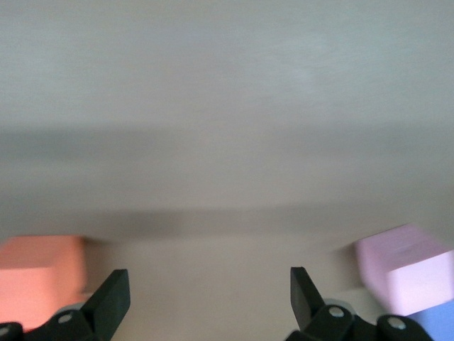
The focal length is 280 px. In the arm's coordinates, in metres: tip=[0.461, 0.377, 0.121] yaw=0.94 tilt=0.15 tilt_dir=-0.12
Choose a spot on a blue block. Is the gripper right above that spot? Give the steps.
Blue block: pixel (435, 319)
Going straight down, the gripper lands at: (208, 200)
Error right in the picture ≈ 0.225 m
Error up in the picture ≈ -0.115 m
Picture right, in the arm's axes = (cos(yaw), sin(yaw)) = (cos(0.94), sin(0.94)) = (0.590, 0.808)
Picture up, in the arm's axes = (-sin(yaw), cos(yaw)) = (-0.808, 0.590)
Move = error right · picture right + error up · picture up = 0.225 · (0.590, 0.808) + (-0.115) · (-0.808, 0.590) = (0.226, 0.114) m
Target = tip + move = (0.461, 0.377) + (0.226, 0.114) = (0.687, 0.491) m
Length of the move = √(0.226² + 0.114²) = 0.253 m
Lined up (within 0.02 m)? 0.253 ≥ 0.02, so no
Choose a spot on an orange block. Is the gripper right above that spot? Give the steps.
Orange block: pixel (43, 276)
Going straight down, the gripper lands at: (208, 200)
Error right in the picture ≈ -0.138 m
Error up in the picture ≈ -0.040 m
Picture right, in the arm's axes = (cos(yaw), sin(yaw)) = (cos(0.94), sin(0.94)) = (0.590, 0.808)
Picture up, in the arm's axes = (-sin(yaw), cos(yaw)) = (-0.808, 0.590)
Move = error right · picture right + error up · picture up = -0.138 · (0.590, 0.808) + (-0.040) · (-0.808, 0.590) = (-0.049, -0.135) m
Target = tip + move = (0.461, 0.377) + (-0.049, -0.135) = (0.412, 0.242) m
Length of the move = √((-0.049)² + (-0.135)²) = 0.144 m
Lined up (within 0.02 m)? 0.144 ≥ 0.02, so no
